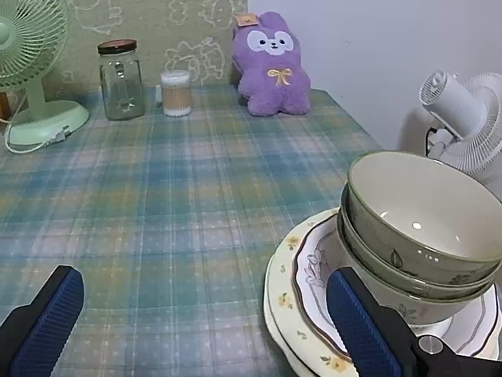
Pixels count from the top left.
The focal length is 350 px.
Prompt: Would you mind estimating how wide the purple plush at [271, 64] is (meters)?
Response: roughly 0.121 meters

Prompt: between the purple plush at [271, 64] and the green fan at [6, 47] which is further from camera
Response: the purple plush

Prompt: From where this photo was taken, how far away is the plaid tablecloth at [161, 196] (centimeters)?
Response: roughly 43.0 centimeters

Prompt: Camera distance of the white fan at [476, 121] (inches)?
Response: roughly 23.7 inches

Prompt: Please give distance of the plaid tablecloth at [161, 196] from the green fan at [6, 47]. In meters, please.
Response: roughly 0.325 meters

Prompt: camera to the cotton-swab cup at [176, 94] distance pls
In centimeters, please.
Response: roughly 61.8 centimeters

